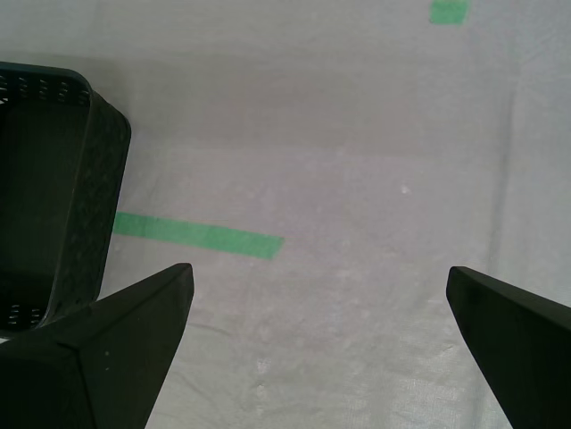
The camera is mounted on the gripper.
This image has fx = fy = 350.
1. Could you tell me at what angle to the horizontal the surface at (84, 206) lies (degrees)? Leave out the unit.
84
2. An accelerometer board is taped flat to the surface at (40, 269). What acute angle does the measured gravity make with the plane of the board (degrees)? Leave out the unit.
89
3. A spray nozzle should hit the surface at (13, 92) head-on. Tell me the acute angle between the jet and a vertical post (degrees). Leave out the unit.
85
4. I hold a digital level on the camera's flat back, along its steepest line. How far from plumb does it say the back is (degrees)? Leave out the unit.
81
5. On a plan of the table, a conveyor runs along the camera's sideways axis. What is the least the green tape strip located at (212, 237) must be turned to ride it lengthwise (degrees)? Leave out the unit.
9
